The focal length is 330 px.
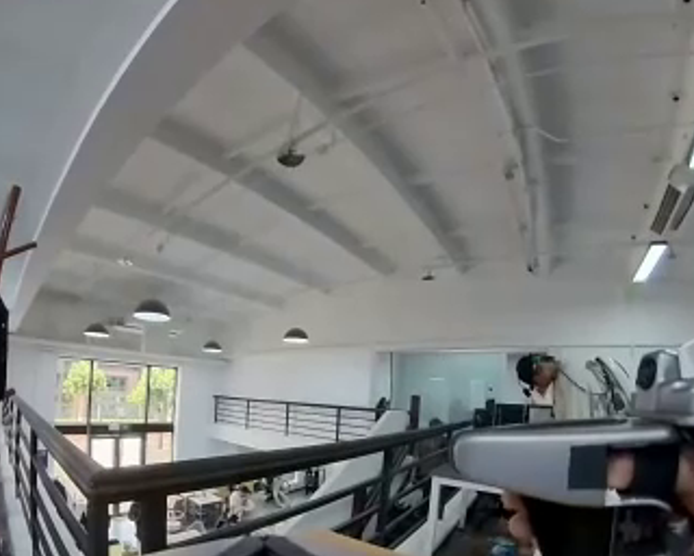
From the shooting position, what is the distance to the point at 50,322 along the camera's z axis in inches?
177.08

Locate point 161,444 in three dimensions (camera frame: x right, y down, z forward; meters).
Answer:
(-3.841, 3.382, 5.465)

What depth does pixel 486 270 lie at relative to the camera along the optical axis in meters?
6.13

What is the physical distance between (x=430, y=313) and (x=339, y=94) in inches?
170.60

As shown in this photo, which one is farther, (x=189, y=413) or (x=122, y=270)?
(x=189, y=413)

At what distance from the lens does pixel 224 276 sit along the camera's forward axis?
240.01 inches

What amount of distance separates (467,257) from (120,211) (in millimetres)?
5276

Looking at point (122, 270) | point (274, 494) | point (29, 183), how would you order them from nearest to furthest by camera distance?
point (29, 183) → point (122, 270) → point (274, 494)

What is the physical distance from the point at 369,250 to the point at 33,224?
205.96 inches

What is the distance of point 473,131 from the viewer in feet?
10.30

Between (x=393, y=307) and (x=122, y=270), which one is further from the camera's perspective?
(x=393, y=307)

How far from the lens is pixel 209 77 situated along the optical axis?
8.231 feet

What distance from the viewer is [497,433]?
0.479 ft

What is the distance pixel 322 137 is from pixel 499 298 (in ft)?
14.15

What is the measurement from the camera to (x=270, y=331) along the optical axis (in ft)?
22.90

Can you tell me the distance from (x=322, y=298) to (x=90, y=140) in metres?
6.06

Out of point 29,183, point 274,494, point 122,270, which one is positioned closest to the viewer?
point 29,183

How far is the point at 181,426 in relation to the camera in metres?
5.56

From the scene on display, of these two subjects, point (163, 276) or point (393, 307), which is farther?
point (393, 307)

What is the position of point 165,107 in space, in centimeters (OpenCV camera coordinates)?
(-55.9, -61.2, 99.5)

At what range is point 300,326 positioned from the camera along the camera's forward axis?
271.02 inches

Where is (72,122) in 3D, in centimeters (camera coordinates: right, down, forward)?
(-236.1, -165.6, 240.0)

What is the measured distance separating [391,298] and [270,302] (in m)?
2.51
